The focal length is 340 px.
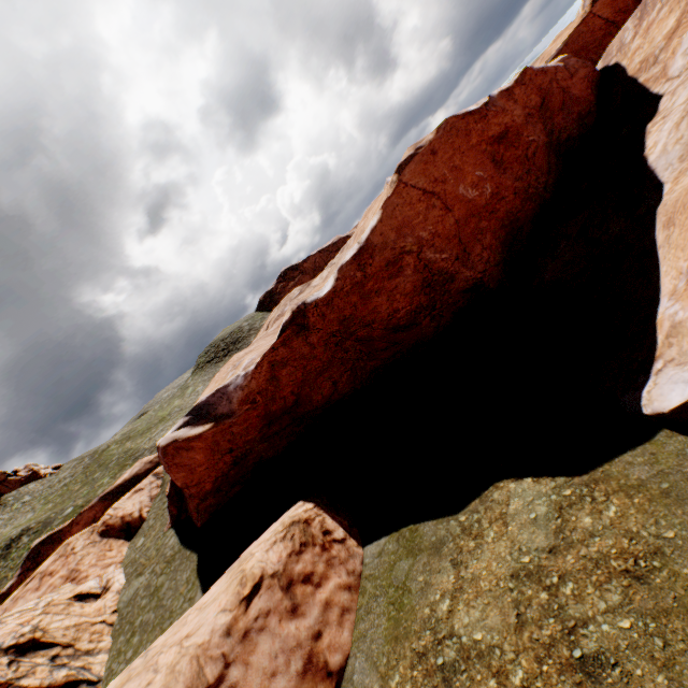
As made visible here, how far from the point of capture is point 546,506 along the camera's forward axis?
945cm

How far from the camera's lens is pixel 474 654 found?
7.98 metres

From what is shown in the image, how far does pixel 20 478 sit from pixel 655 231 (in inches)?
3333

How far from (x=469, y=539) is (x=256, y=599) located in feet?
22.7

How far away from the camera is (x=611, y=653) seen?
6.68 meters

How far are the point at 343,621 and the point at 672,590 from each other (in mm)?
8229

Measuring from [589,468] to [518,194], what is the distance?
52.3 feet

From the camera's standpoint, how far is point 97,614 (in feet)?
62.5

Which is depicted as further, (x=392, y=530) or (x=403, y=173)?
(x=403, y=173)

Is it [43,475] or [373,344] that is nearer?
[373,344]

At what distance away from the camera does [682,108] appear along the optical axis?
13750 mm

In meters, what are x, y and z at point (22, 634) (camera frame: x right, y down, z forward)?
(-15.47, 13.97, 16.53)

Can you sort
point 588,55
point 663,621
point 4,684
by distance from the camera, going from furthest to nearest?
point 588,55 → point 4,684 → point 663,621

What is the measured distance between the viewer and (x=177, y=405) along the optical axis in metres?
52.1

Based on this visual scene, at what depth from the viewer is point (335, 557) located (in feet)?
39.2

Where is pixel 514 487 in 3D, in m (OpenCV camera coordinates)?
(5.18, 4.36, 10.45)

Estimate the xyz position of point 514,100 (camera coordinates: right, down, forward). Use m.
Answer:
(10.18, -14.54, 20.55)

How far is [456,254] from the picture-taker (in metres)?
17.7

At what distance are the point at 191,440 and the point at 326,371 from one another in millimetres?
8143

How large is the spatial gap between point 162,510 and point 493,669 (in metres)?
25.9

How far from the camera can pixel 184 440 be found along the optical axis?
60.8ft

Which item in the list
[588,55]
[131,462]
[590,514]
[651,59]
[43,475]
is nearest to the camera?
[590,514]

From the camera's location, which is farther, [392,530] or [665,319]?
[392,530]
